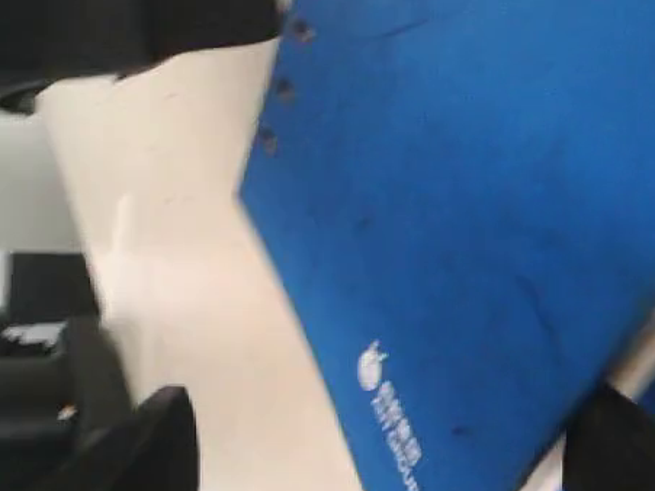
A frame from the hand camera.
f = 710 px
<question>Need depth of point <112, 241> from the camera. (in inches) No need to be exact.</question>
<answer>I'd estimate 21 in.</answer>
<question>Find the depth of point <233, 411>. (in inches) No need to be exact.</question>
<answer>About 12 in.</answer>
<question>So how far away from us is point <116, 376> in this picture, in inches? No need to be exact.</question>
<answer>Close to 19 in.</answer>
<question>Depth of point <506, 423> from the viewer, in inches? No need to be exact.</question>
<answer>5 in from the camera.</answer>
